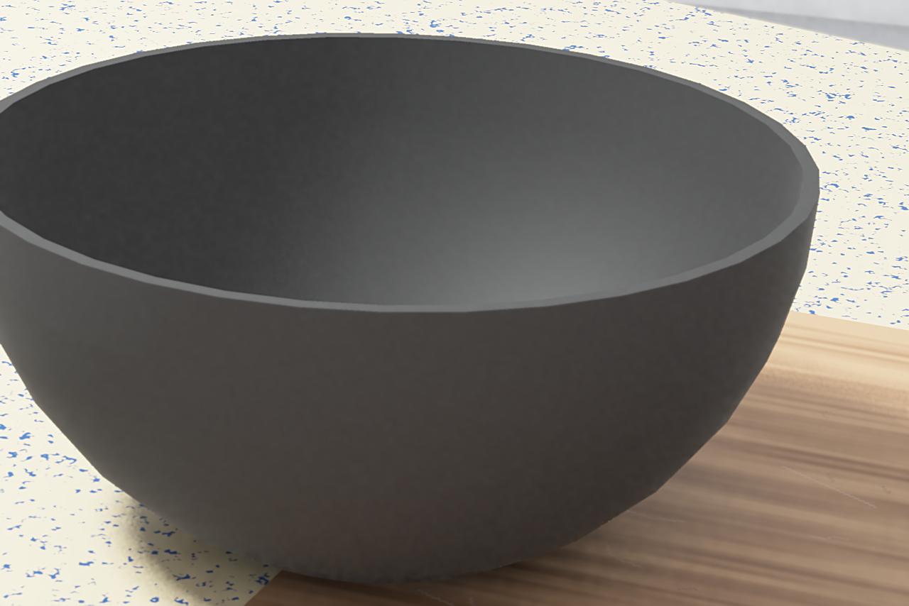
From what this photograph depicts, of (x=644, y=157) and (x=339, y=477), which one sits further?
(x=644, y=157)

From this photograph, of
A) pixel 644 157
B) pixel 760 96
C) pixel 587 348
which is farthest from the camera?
pixel 760 96

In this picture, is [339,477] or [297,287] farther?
[297,287]

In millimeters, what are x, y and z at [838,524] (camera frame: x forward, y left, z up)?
(684, -72, -41)

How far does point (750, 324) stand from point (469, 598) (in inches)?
2.85

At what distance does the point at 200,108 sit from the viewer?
724 millimetres

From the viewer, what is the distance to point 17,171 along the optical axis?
0.686 m

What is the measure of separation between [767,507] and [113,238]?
0.449 feet

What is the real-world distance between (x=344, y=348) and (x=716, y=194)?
0.436ft

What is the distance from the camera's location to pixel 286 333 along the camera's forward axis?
59.1 centimetres

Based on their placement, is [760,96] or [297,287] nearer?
[297,287]

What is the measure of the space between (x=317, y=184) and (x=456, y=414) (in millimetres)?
144

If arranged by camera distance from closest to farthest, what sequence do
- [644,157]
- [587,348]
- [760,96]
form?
[587,348] → [644,157] → [760,96]

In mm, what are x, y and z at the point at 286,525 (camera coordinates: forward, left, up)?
(622, 29, -38)

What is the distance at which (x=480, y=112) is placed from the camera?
2.403 feet

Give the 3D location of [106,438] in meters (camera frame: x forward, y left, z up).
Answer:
(0.626, 0.060, -0.023)

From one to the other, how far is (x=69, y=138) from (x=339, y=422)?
0.127 meters

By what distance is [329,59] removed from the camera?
0.731 meters

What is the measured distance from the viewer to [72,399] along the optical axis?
62.4 cm

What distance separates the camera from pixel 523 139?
2.396 ft

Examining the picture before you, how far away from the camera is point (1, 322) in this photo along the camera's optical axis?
637 mm

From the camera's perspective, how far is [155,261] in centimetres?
71.6

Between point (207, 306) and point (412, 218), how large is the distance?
0.146 metres
